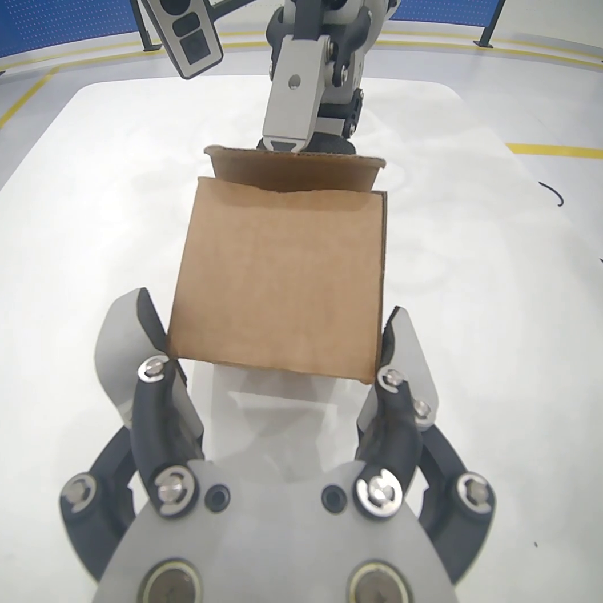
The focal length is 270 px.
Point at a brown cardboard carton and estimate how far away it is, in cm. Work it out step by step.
Location: (280, 283)
Edge pixels: (270, 368), (297, 154)
Size in the image = √((297 - 270)² + (368 - 154)²) = 216 px
True size ≈ 8.2 cm
Depth = focal length × true size / size in the image = 270 × 8.2 / 216 = 10.2 cm
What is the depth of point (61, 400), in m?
0.163
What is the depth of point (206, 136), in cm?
32.1
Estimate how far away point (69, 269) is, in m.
0.216
